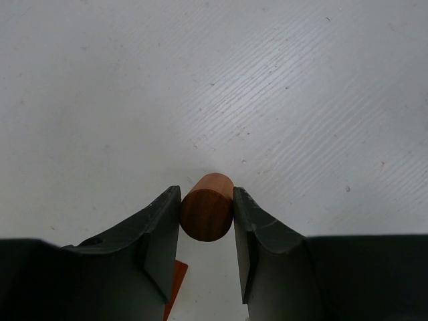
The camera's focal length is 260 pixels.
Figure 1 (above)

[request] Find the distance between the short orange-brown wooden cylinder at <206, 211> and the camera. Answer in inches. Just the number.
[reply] 5.3
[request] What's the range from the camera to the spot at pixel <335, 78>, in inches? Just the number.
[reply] 7.7
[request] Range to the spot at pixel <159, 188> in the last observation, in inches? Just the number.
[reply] 8.1
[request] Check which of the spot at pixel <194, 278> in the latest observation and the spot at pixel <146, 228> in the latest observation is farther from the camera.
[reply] spot at pixel <194, 278> in the latest observation
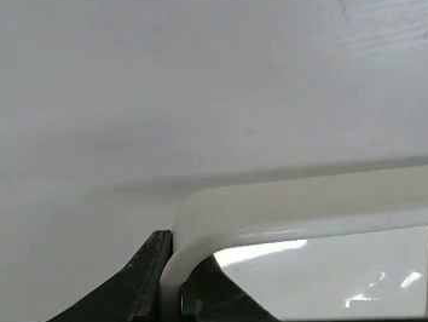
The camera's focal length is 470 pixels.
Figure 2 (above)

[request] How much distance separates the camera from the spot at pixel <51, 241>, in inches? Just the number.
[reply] 11.5
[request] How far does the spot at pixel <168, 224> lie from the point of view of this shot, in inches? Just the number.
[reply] 11.1
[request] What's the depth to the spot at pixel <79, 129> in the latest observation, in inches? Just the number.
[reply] 10.9
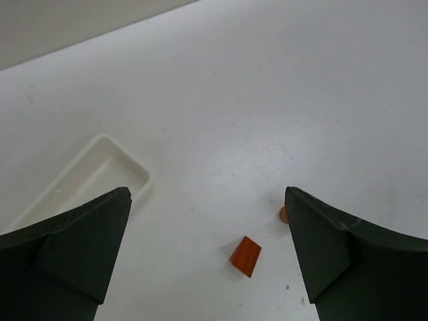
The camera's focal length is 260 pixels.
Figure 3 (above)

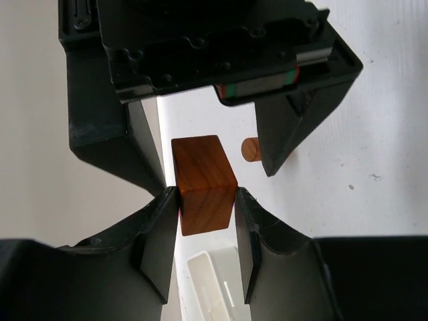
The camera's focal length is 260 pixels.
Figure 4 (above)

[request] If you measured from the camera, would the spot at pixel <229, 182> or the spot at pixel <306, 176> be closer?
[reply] spot at pixel <229, 182>
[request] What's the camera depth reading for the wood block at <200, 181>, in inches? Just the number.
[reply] 5.2
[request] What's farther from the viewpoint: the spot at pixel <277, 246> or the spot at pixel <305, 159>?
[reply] spot at pixel <305, 159>
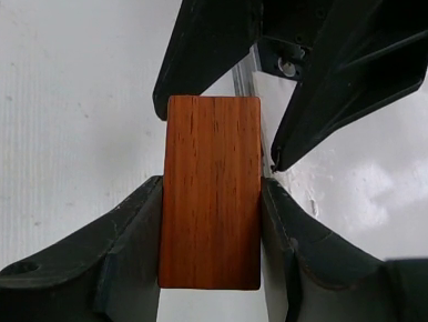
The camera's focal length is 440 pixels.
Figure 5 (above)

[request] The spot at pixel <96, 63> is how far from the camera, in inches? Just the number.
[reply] 16.1
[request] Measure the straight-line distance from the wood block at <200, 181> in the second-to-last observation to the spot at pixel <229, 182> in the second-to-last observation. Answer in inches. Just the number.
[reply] 0.6
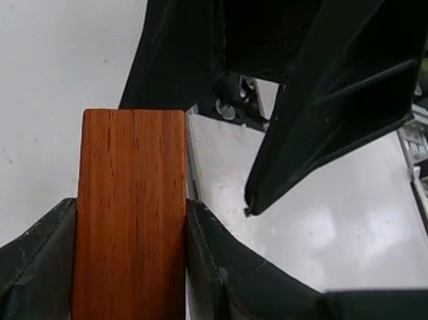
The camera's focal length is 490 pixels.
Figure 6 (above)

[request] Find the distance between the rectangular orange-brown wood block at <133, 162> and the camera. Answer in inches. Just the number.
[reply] 5.2
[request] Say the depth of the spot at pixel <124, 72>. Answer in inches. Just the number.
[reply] 20.5
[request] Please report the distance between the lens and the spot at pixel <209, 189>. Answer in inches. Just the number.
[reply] 21.1
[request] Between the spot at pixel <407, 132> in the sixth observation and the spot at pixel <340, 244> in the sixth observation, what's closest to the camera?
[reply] spot at pixel <340, 244> in the sixth observation
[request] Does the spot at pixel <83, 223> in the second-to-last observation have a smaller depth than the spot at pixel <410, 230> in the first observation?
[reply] nope
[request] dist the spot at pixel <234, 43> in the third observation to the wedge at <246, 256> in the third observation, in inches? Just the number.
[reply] 13.5
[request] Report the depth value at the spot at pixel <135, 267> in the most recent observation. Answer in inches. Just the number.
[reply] 4.8
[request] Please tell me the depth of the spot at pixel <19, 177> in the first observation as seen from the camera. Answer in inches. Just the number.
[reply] 8.3
